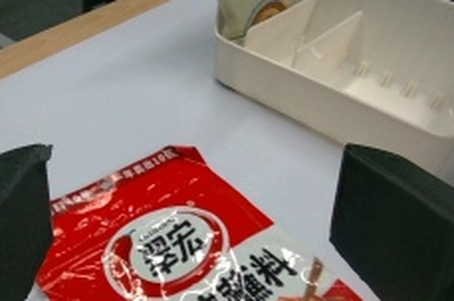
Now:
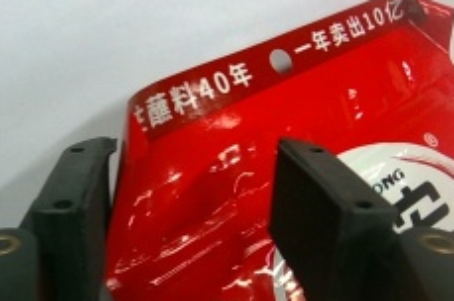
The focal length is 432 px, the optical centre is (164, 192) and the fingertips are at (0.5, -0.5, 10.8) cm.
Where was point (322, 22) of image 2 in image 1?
[130, 166]
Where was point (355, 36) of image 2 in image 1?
[149, 168]
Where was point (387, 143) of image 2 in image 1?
[167, 207]
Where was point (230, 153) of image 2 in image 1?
[83, 222]
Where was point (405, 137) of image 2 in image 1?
[177, 203]
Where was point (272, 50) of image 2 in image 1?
[103, 182]
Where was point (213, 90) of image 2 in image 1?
[71, 201]
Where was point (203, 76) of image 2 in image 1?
[68, 196]
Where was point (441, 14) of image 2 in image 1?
[189, 150]
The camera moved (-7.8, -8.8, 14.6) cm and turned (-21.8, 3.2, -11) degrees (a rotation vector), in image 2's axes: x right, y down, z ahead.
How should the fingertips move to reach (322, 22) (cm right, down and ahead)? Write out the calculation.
Same point in image 1: (130, 166)
Lens distortion: small
Corrected for the turn = (130, 166) rotated by (21.8, -3.2, 11) degrees = (124, -21)
Parallax in x = 124 − 322 = -198 px
Pixels from centre = 124 − 164 = -40 px
Depth = (focal length × move right − pixels from centre × move ahead) / parallax = (432 × (-7.8) − (-40) × 14.6) / (-198) = (-3369.6 − (-584)) / (-198) = -2785.6 / (-198) = 14.1 cm
Right of the camera = (x − centre x) × depth / focal length = (322 − 164) × 14.1 / 432 = 5.2 cm
Down from the camera = (y − centre y) × depth / focal length = (22 − 192) × 14.1 / 432 = -5.5 cm
Offset = (right, down, depth) − fingertips = (5.2, -5.5, 14.1) − (0.5, -0.5, 10.8) = (4.7, -5.0, 3.3) cm
Between the fingers? no
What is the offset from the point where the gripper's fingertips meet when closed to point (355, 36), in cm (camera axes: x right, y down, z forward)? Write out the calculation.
Same point in image 1: (149, 168)
Lens distortion: small
Corrected for the turn = (149, 168) rotated by (21.8, -3.2, 11) degrees = (144, -14)
Parallax in x = 144 − 355 = -211 px
Pixels from centre = 144 − 164 = -20 px
Depth = (focal length × move right − pixels from centre × move ahead) / parallax = (432 × (-7.8) − (-20) × 14.6) / (-211) = (-3369.6 − (-292)) / (-211) = -3077.6 / (-211) = 14.6 cm
Right of the camera = (x − centre x) × depth / focal length = (355 − 164) × 14.6 / 432 = 6.5 cm
Down from the camera = (y − centre y) × depth / focal length = (36 − 192) × 14.6 / 432 = -5.3 cm
Offset = (right, down, depth) − fingertips = (6.5, -5.3, 14.6) − (0.5, -0.5, 10.8) = (6.0, -4.8, 3.8) cm
Between the fingers? no
